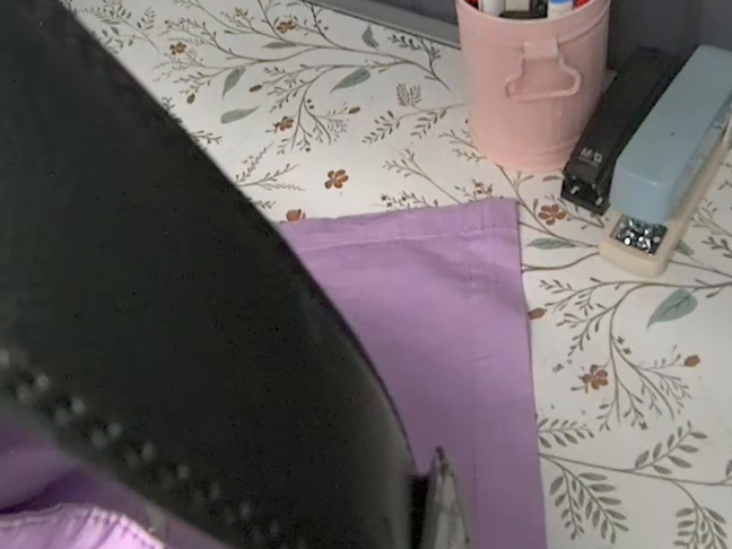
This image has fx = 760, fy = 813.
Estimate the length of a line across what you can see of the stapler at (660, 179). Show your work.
Actual size ≈ 14.2 cm
Opposite edges: (618, 265), (724, 50)
Size in the image = √((724 - 618)² + (265 - 50)²) = 240 px
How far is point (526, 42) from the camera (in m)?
0.420
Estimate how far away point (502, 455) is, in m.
0.383
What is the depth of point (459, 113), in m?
0.538
